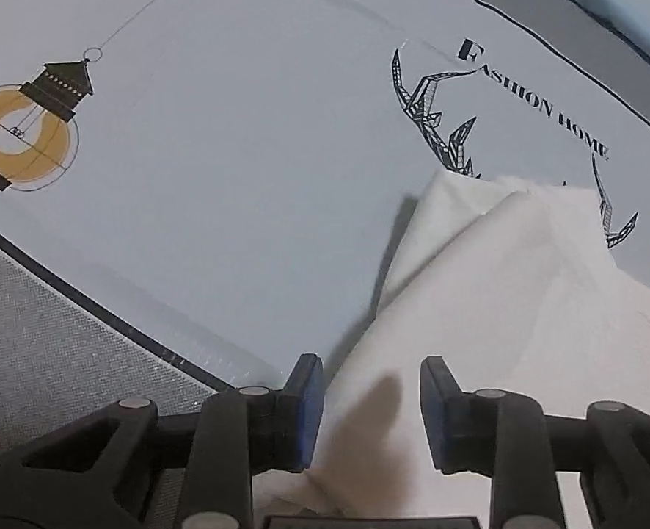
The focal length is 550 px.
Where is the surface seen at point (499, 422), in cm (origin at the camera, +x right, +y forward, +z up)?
(3.1, 9.2, -2.9)

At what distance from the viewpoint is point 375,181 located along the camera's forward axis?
0.27 metres

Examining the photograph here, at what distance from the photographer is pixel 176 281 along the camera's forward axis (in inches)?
8.66

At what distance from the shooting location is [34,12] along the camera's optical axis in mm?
244

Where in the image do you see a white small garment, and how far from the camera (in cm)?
[573, 319], 27.2 cm

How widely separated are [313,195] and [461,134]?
0.10m

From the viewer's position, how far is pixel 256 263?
0.23 m

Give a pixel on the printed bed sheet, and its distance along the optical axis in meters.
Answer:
[241,112], 0.260 meters

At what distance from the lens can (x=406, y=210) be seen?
26.6cm

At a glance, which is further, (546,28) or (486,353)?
(546,28)

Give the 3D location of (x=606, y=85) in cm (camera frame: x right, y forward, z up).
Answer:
(21.8, 37.0, 13.9)

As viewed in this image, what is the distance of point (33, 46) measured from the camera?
237 mm

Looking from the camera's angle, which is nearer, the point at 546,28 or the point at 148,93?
the point at 148,93

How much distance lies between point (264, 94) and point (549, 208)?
0.535 ft

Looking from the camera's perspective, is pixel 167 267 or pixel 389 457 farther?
pixel 167 267

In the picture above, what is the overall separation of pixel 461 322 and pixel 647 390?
0.14m

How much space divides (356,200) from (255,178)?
49 millimetres

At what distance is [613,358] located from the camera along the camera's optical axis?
0.889ft

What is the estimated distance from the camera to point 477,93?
0.32 meters
